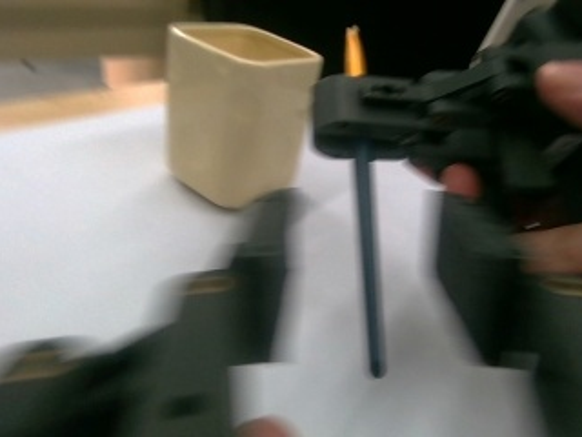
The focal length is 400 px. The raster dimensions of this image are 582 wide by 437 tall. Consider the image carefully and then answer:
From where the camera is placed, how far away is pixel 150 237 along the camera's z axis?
258 millimetres

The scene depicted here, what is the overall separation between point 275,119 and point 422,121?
133 millimetres

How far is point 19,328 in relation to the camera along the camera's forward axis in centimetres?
19.3

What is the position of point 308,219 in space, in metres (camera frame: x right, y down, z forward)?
(0.014, 0.001, 0.303)

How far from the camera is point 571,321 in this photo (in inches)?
2.25

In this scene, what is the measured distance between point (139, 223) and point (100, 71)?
93.06 inches

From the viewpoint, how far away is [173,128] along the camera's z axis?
282 millimetres

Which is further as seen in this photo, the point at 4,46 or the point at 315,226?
the point at 4,46

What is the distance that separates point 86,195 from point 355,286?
0.19 metres

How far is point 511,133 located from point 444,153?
1.01 inches

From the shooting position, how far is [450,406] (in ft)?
0.63

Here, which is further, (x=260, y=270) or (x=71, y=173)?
(x=71, y=173)

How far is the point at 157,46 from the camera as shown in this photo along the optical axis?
162.2cm

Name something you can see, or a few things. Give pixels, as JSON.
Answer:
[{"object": "pencil", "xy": [368, 264]}]

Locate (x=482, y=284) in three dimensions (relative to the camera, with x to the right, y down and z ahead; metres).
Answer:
(0.037, 0.013, 0.073)

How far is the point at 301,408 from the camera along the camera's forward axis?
181 millimetres

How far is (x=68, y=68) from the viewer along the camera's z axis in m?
2.25

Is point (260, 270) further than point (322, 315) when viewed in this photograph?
No
